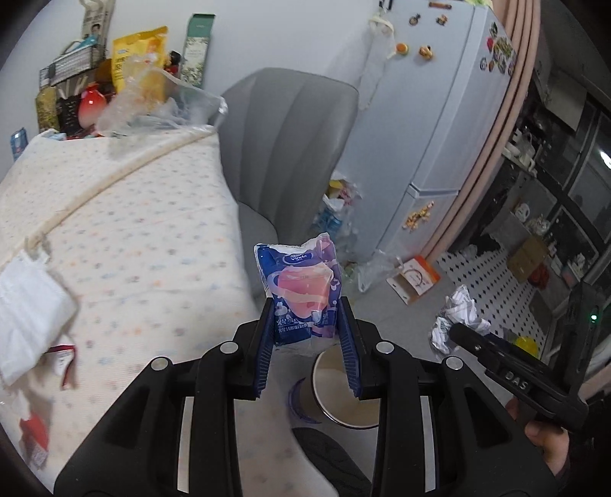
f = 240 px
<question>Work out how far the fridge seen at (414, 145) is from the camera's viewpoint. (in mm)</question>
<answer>approx. 783 mm</answer>
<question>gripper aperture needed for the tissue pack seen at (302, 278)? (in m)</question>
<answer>approx. 0.041 m</answer>
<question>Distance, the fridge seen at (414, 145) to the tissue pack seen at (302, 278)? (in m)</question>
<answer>approx. 0.879 m</answer>
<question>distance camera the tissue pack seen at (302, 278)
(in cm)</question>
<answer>approx. 12.7 cm</answer>
